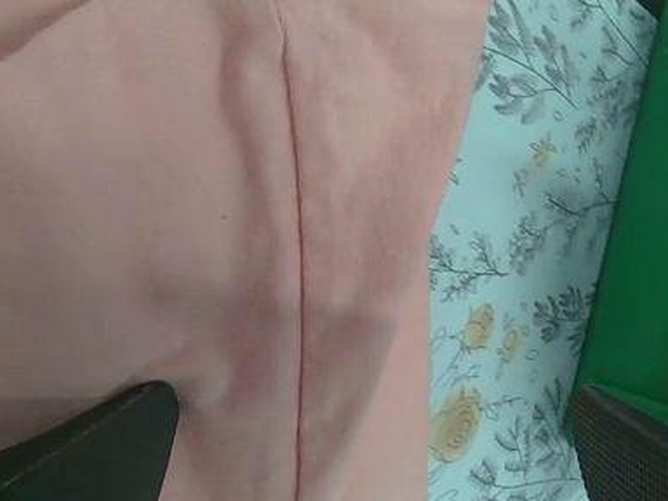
How far forward is the pink cloth located at [140, 148], measured from the fingertips along where the gripper points?
a) 1.8 cm
b) 3.0 cm
b)
The gripper must shift which way to line up with the pink cloth located at [140, 148], left or right?
a) left
b) right
a)
